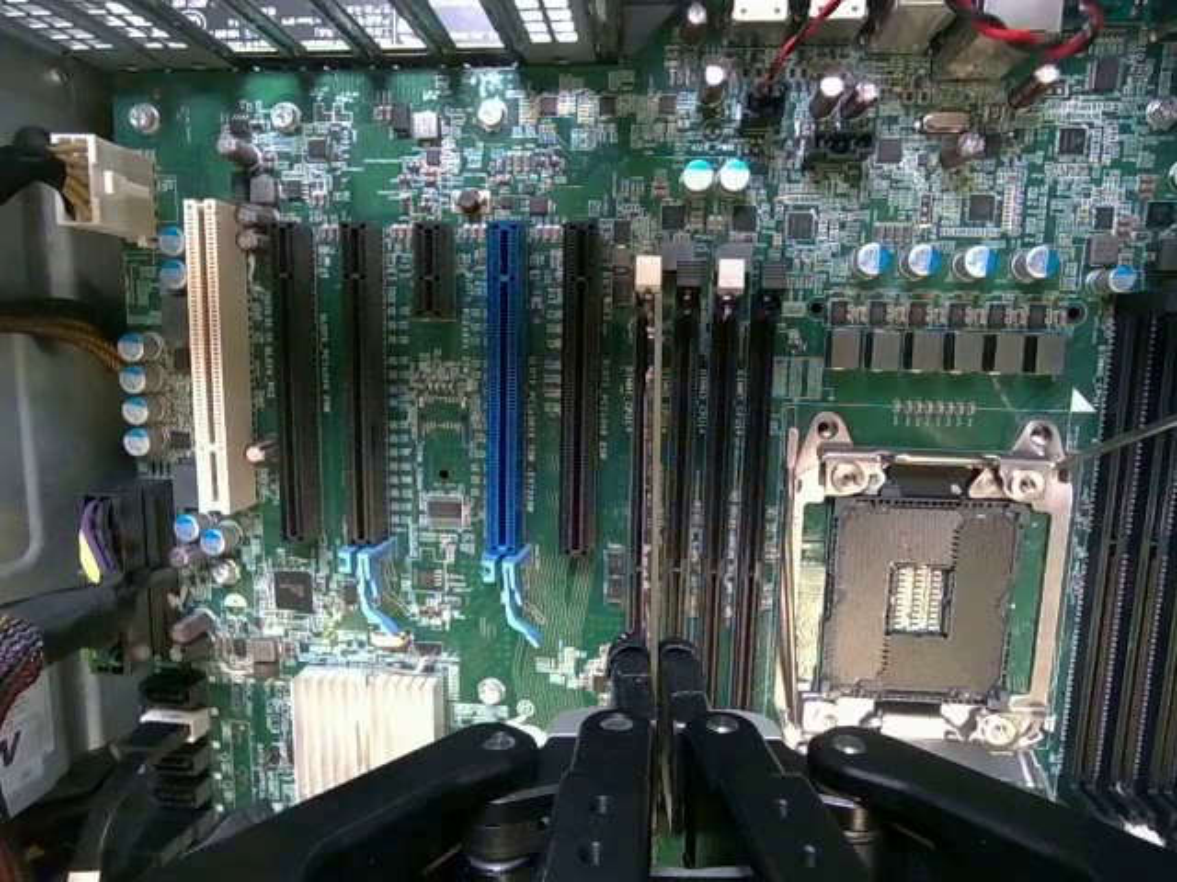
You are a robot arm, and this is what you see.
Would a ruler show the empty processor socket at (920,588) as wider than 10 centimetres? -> nope
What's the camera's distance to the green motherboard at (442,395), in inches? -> 8.1 inches
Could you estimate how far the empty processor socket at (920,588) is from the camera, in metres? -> 0.200 metres
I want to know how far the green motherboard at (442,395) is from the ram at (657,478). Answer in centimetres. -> 6.5 centimetres
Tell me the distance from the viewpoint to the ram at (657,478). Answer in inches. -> 7.8 inches
